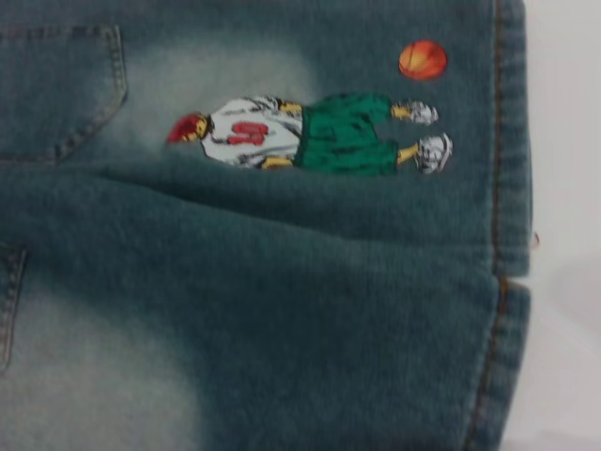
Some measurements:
1. What is the distance between the point at (481, 101) and the point at (559, 424), measured point to point?
1: 17.1 cm 2: 8.1 cm
1
2. Estimate how far from the lens the point at (112, 129) is.
1: 36.1 cm 2: 65.9 cm
1
3. Along the viewing direction, how far away is the point at (194, 73)?
1: 12.0 cm 2: 21.1 cm 3: 36.9 cm
3
4. How far away from the viewer does the point at (474, 365) sit?
1: 8.7 cm 2: 25.8 cm 3: 18.0 cm 4: 12.5 cm
2
5. Pick the farther one: the point at (559, 424) or the point at (481, 101).
1: the point at (559, 424) 2: the point at (481, 101)
2
6. I want the depth gap: how far behind the point at (352, 331) is the point at (195, 144)?
1: 6.5 cm 2: 1.4 cm 3: 3.0 cm 4: 0.7 cm
1
7. Estimate, in the real 3D scene, the distance from the point at (195, 144) to the point at (474, 365).
1: 19.8 cm 2: 9.3 cm 3: 41.9 cm
1
